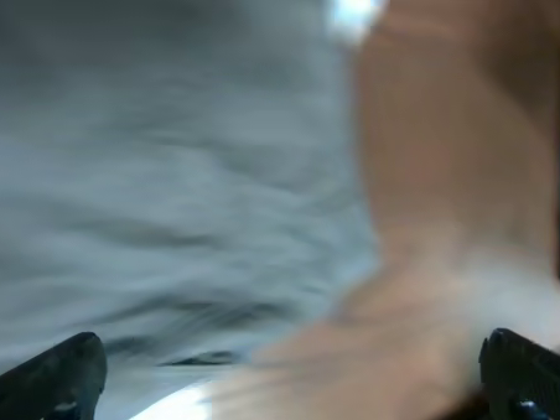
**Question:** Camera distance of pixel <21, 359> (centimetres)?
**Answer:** about 23.8 centimetres

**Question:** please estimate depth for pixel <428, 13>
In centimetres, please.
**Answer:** about 33.9 centimetres

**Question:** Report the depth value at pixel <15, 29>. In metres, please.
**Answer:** about 0.217 metres

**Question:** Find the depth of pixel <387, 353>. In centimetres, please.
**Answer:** about 36.7 centimetres

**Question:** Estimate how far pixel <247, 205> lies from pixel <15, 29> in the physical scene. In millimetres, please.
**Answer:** about 166 millimetres

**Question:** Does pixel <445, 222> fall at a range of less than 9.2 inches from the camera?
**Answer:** no

